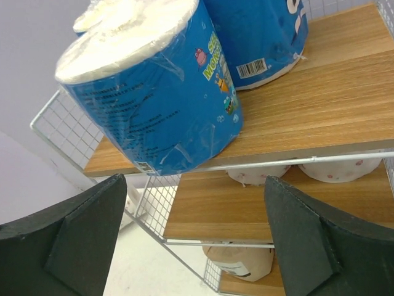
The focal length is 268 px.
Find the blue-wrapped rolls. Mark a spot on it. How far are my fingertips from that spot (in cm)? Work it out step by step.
Where the fingertips would meet: pixel (194, 180), depth ≈ 14.9 cm
Blue-wrapped rolls: pixel (150, 99), depth ≈ 16.4 cm
Ahead = object depth - fingertip depth = 16.4 - 14.9 = 1.5 cm
Right of the fingertips ≈ -2.7 cm
Down from the fingertips ≈ -4.8 cm
Straight-line distance = √(ahead² + right² + down²) = √(1.5² + (-2.7)² + (-4.8)²) = 5.7 cm
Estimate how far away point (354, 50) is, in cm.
22.8
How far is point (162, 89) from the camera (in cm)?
16.2
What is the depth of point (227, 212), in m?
0.366
